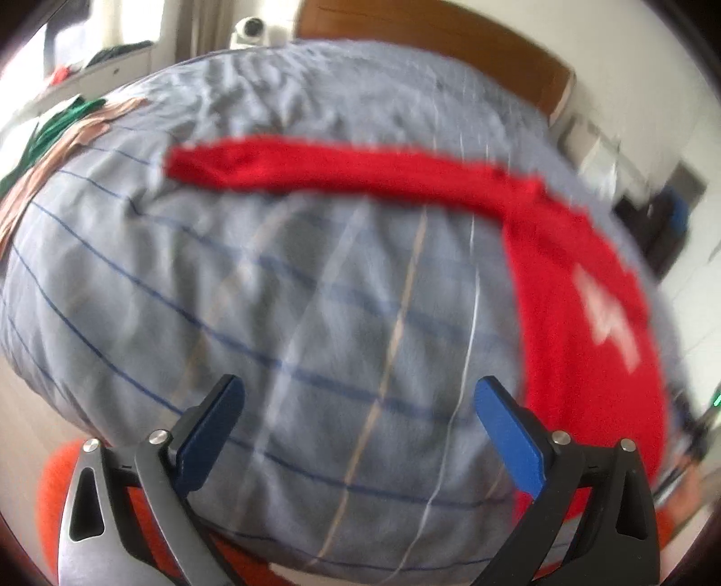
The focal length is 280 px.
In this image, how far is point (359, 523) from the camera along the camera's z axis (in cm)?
10.8

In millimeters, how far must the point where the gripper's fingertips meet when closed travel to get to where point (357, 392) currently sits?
12

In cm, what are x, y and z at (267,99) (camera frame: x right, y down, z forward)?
(-13.5, -29.8, 32.2)

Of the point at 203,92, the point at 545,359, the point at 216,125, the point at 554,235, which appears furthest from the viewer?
the point at 203,92

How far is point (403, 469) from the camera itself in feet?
0.405

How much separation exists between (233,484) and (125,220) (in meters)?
0.184

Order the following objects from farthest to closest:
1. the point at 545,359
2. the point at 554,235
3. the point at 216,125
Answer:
the point at 554,235 > the point at 216,125 > the point at 545,359

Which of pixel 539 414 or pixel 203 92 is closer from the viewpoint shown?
pixel 539 414

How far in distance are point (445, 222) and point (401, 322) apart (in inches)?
4.44

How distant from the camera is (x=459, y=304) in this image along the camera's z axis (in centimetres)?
17.3

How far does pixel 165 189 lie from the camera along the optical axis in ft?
0.554

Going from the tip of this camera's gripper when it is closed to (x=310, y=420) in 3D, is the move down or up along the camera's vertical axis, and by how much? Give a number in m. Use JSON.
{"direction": "down", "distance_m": 0.023}

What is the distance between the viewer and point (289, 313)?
143 millimetres

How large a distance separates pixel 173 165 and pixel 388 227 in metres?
0.178

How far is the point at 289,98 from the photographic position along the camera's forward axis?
0.326 meters

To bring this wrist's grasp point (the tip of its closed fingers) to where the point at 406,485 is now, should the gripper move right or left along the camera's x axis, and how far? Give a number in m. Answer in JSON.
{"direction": "right", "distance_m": 0.025}

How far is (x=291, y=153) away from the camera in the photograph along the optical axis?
0.719 feet

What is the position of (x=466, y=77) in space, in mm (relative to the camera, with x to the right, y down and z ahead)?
(518, -1068, 948)

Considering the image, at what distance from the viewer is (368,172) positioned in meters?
0.219

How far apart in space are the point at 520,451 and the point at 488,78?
176.0cm

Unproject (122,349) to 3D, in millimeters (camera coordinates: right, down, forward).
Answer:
(-124, 26, 106)

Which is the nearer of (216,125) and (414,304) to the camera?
(414,304)

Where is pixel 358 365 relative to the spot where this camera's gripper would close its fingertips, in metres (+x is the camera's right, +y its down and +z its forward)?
(0.000, -0.001, 0.008)

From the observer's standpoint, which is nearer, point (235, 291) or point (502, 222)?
point (235, 291)

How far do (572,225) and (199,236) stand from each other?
1.617 feet

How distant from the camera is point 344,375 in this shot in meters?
0.135

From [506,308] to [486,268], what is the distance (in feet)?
0.126
